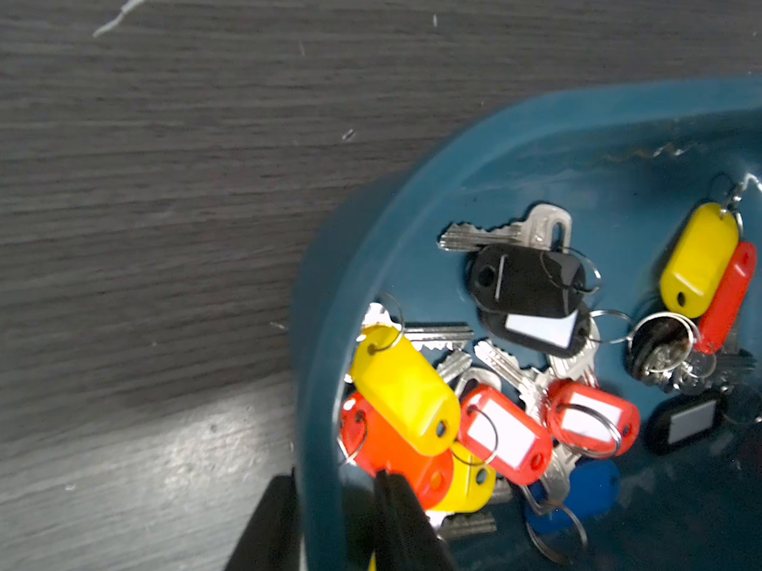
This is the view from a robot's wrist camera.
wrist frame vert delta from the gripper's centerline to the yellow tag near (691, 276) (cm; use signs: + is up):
1.6
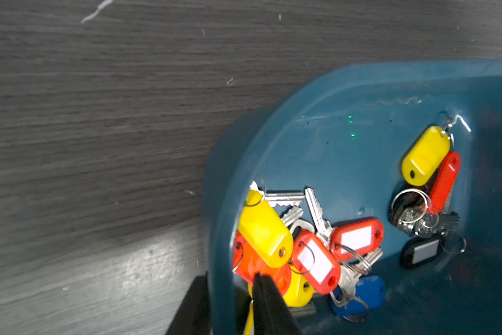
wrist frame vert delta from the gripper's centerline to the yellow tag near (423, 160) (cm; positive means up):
1.6
